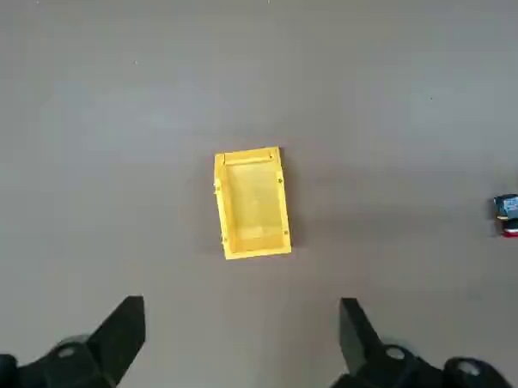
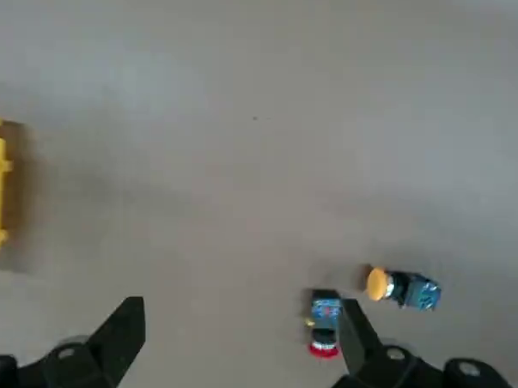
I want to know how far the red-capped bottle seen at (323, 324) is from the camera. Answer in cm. 40.6 cm.
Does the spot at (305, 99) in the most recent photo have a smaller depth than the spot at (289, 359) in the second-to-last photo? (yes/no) Yes.
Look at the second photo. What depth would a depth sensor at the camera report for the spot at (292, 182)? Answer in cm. 40.4 cm.
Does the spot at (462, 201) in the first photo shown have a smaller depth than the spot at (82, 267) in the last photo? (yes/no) No.
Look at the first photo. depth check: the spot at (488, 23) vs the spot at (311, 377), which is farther The spot at (311, 377).
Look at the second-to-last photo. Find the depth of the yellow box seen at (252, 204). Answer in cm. 63.2 cm.
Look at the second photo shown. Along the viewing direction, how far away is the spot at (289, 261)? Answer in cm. 42.0 cm.
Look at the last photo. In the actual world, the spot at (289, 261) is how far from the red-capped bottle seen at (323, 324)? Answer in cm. 8.7 cm.
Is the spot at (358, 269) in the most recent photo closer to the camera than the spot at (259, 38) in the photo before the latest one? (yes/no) Yes.
